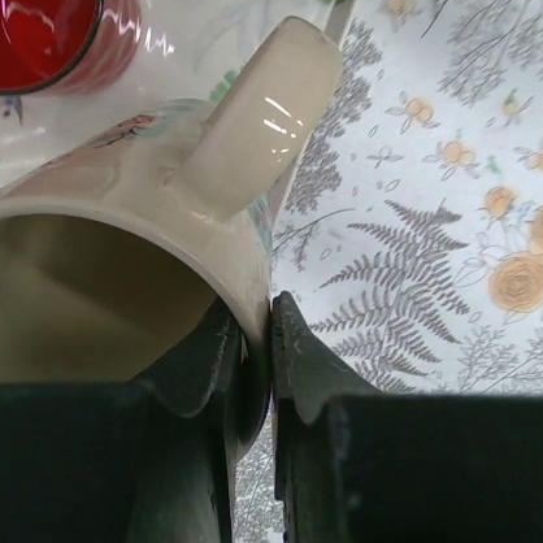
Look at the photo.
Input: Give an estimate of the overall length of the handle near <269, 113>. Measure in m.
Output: roughly 0.047m
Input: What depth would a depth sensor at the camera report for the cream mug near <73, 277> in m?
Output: roughly 0.178m
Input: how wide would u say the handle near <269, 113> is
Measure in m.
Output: roughly 0.019m
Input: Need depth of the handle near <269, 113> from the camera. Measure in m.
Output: roughly 0.106m
